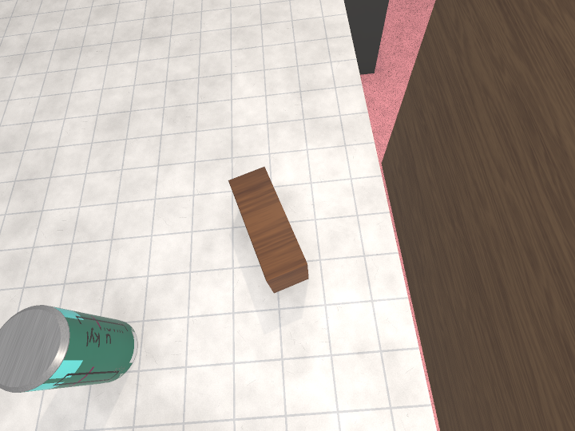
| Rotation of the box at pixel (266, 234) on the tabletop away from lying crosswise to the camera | 68° |
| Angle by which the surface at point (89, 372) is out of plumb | 0° |
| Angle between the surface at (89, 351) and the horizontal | 90° |
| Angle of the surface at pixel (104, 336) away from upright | 0° |
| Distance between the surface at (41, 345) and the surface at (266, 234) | 0.209 m |
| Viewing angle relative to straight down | 24° |
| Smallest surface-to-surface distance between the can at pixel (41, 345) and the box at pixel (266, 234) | 0.161 m |
